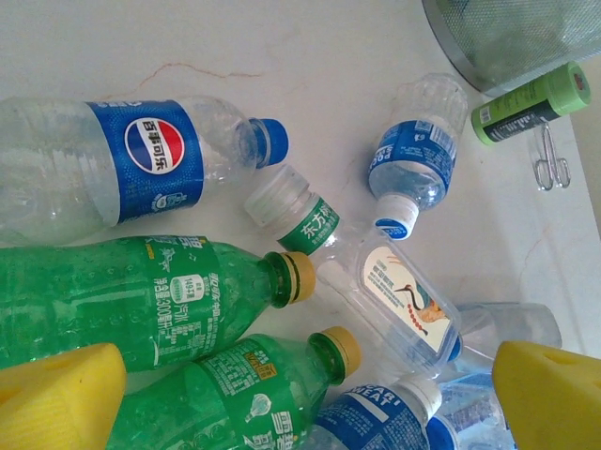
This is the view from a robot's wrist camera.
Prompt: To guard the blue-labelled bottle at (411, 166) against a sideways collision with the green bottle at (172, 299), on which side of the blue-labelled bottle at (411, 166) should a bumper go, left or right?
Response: Left.

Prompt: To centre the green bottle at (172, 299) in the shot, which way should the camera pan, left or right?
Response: Left.

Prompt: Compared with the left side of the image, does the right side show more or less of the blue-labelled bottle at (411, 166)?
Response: More.

